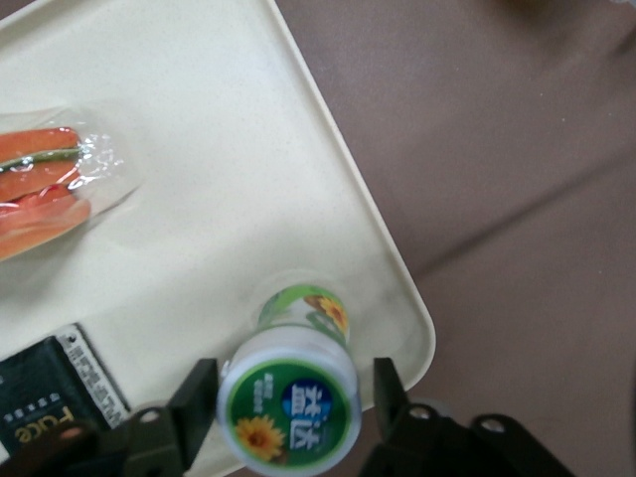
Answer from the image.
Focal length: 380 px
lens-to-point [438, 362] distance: 22.5cm
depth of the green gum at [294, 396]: 13.4cm
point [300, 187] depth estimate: 20.8cm
